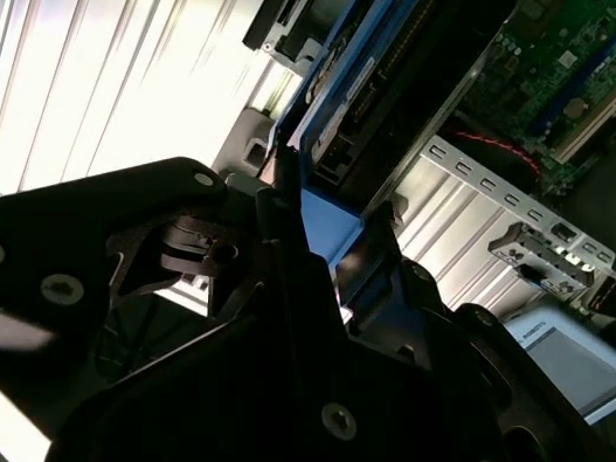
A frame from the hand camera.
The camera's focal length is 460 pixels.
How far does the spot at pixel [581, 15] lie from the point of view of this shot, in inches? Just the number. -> 16.0
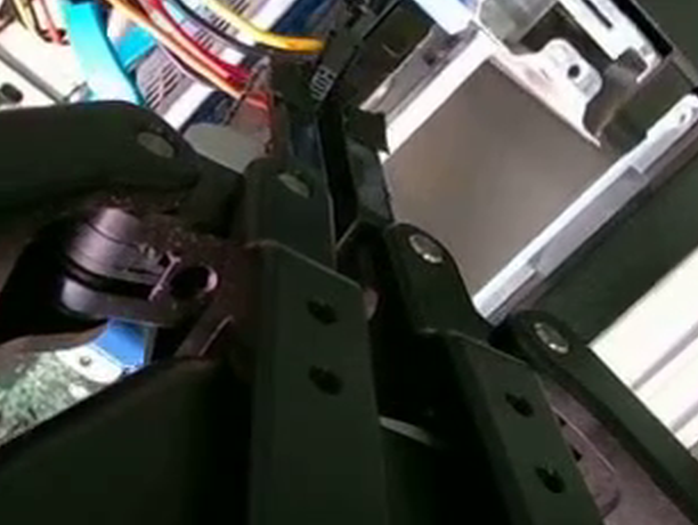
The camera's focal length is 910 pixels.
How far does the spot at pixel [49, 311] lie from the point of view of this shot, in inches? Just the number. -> 4.2
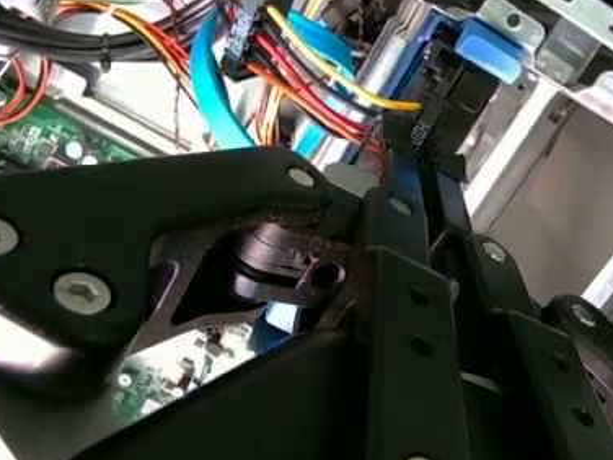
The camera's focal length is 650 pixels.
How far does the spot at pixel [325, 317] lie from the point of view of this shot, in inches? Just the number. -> 4.4
